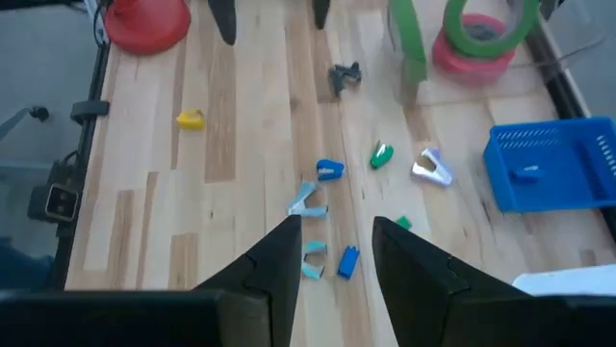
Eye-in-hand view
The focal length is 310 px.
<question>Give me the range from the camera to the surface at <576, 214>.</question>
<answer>Around 41.3 cm.</answer>
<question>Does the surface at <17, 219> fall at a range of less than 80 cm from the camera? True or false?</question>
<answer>False.</answer>
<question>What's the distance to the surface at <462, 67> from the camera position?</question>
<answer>Around 47.8 cm.</answer>
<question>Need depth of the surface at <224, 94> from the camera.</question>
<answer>Around 51.6 cm.</answer>
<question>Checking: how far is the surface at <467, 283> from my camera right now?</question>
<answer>Around 6.0 cm.</answer>
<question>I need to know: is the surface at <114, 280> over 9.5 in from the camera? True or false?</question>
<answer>True.</answer>
